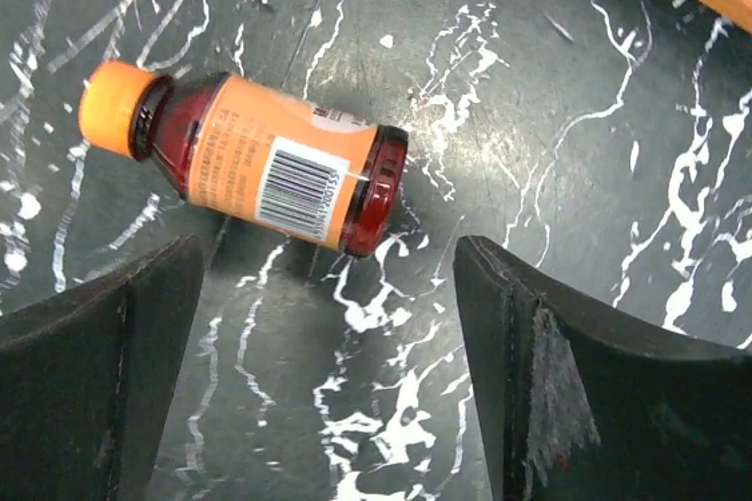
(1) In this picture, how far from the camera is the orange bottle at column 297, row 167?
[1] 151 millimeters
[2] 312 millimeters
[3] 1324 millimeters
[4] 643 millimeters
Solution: 1
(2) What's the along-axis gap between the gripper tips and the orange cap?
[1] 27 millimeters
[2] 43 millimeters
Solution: 2
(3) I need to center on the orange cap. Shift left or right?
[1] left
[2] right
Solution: 1
